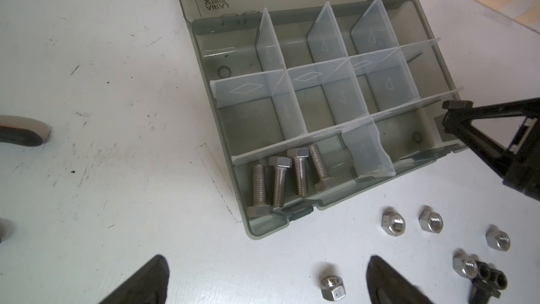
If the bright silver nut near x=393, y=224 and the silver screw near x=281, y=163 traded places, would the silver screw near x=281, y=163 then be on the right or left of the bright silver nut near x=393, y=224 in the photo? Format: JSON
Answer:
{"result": "right"}
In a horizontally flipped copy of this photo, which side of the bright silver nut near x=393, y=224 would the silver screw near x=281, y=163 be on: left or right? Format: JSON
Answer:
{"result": "right"}
